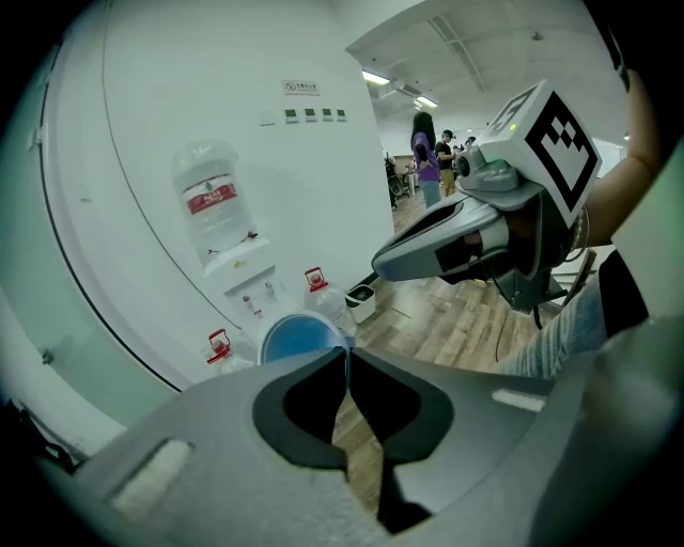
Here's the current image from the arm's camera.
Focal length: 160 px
How far is the blue cup @ <301, 338> located from the point at <247, 140>?
1011 millimeters
How far is the point at <291, 177> located from the point at <402, 143>?
5123 millimeters
How far is the point at <344, 249> located from the point at <471, 169>?
1173 millimeters
How far is the point at <373, 128> located from the point at <382, 244>?
1060 millimeters
Now determine: the point at <344, 249> or the blue cup @ <301, 338>, which is farther from the camera?
the point at <344, 249>
Of the point at <471, 169> and the point at <373, 128>, which sits deeper in the scene?
the point at <373, 128>
